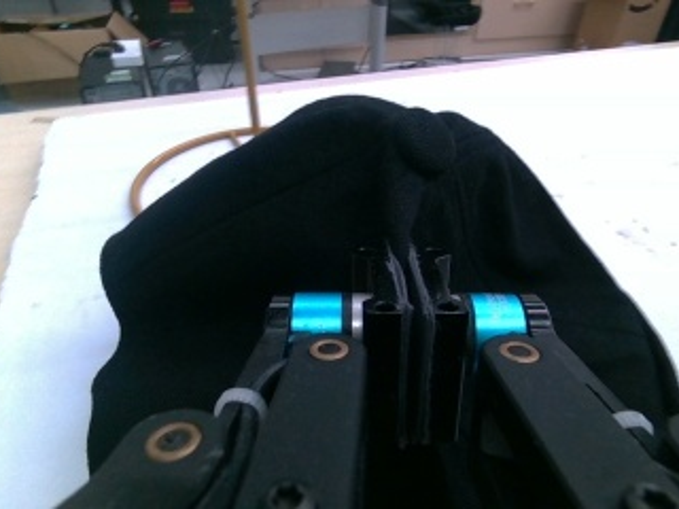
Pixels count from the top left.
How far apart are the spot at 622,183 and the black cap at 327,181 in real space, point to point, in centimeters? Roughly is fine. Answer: Approximately 27 cm.
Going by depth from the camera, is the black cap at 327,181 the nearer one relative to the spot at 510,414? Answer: No
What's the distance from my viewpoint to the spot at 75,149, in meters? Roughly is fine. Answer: It's roughly 0.36 m from the lens.
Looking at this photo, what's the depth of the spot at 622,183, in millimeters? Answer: It's roughly 305 mm from the lens.
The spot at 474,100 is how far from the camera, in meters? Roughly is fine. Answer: The camera is 0.43 m from the spot at 474,100.
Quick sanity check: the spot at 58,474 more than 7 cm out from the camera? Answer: Yes
